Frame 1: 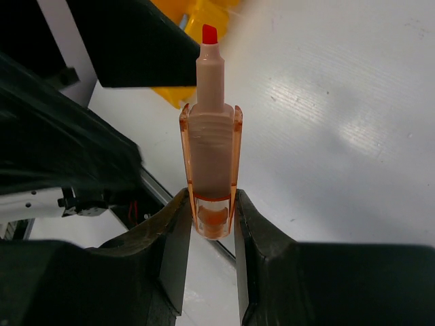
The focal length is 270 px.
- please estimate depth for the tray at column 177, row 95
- 445 mm
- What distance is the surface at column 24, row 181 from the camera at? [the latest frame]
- 89 mm
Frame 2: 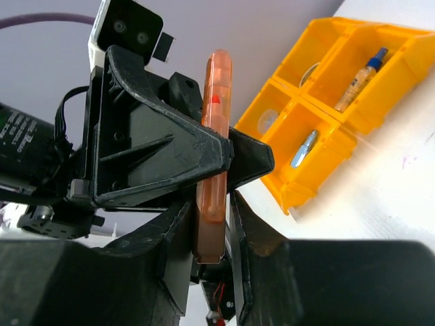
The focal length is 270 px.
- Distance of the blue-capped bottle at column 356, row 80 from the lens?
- 466 mm
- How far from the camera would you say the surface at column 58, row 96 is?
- 589 mm
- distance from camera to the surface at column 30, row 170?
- 192 mm
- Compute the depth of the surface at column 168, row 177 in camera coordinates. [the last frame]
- 120 mm
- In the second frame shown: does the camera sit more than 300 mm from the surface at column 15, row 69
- yes
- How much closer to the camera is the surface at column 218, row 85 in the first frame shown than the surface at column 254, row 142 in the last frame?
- 26 mm
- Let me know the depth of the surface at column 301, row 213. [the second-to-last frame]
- 366 mm
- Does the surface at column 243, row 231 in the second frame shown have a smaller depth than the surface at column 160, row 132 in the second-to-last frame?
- yes
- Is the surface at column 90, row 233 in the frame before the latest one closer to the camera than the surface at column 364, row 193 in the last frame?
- no
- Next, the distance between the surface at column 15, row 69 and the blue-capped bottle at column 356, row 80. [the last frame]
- 661 mm
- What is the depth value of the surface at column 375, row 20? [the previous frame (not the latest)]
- 321 mm
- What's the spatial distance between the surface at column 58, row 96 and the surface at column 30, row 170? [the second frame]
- 481 mm
